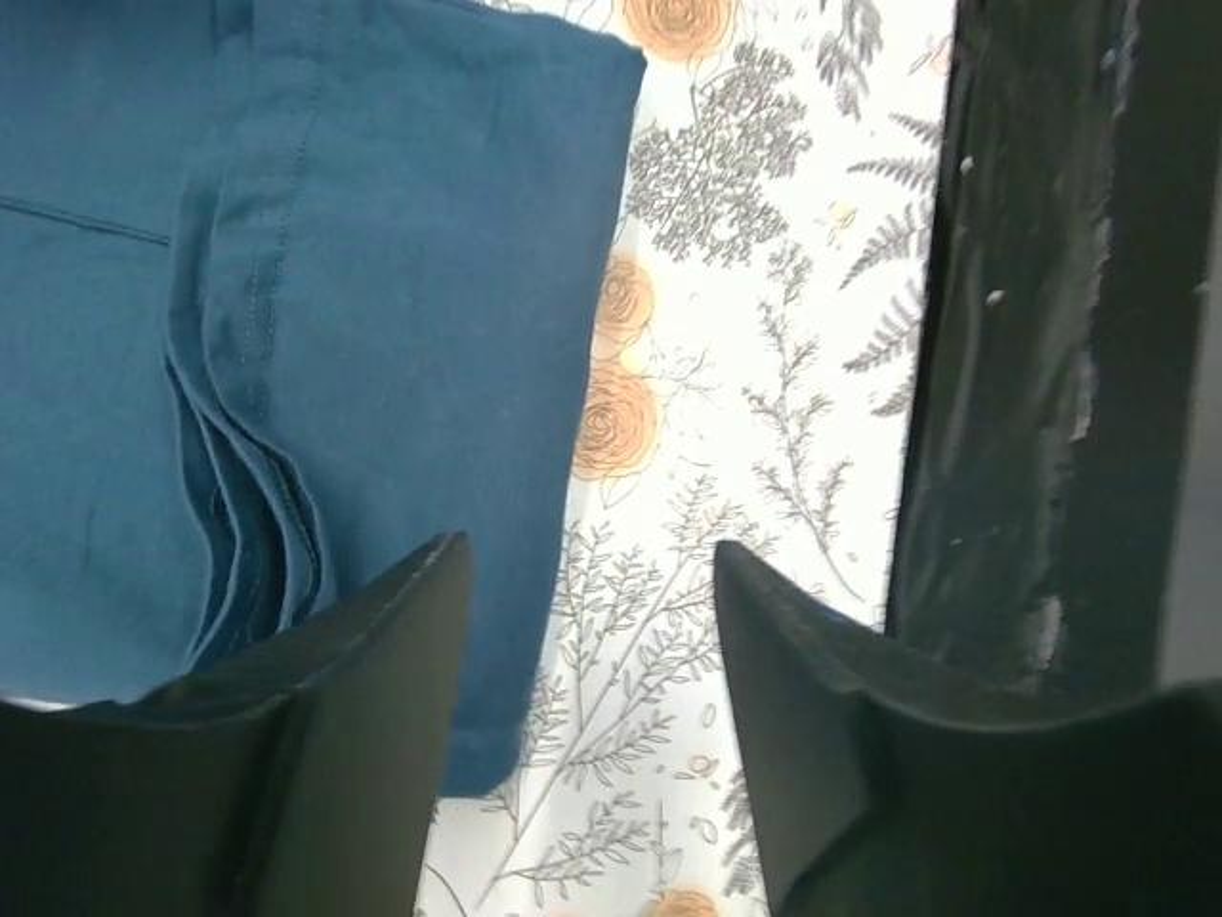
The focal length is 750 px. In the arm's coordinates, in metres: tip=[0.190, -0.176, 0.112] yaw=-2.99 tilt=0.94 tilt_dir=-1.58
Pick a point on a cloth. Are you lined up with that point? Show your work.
Cloth: at (308, 230)
Going straight down, the gripper lands at: (534, 535)
Gap right in the image ≈ -0.069 m
Gap up in the image ≈ 0.091 m
Image right, in the arm's axes = (cos(yaw), sin(yaw)) = (cos(-2.99), sin(-2.99)) = (-0.989, -0.151)
Image up, in the arm's axes = (-sin(yaw), cos(yaw)) = (0.151, -0.989)
Move = gap right × image right + gap up × image up = -0.069 × (-0.989, -0.151) + 0.091 × (0.151, -0.989) = (0.082, -0.080) m
New position = tip + move = (0.190, -0.176) + (0.082, -0.080) = (0.272, -0.256) m
Length of the move = √(0.082² + (-0.080)²) = 0.115 m
Lined up (within 0.02 m)? 0.115 ≥ 0.02, so no
